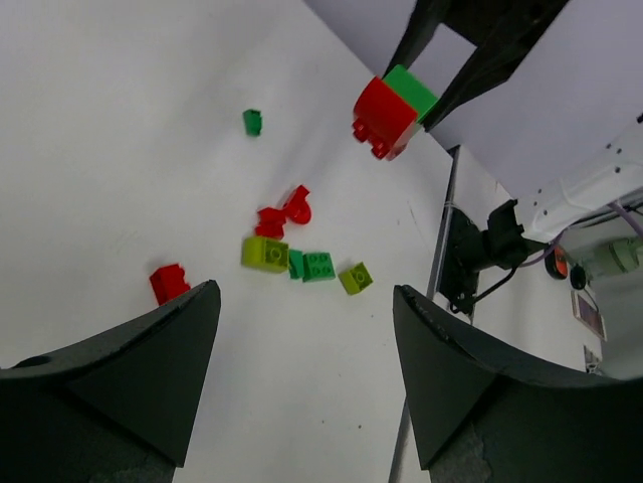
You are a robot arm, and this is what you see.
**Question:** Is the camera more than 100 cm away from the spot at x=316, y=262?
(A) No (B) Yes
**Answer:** A

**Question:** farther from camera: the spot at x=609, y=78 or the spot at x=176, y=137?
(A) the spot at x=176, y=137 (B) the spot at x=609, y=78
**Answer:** B

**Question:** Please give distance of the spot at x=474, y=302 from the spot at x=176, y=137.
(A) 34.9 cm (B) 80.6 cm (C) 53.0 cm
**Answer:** C

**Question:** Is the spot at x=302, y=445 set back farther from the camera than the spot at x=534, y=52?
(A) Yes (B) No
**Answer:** B

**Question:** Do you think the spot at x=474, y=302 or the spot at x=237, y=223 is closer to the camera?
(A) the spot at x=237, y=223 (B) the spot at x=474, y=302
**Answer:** A

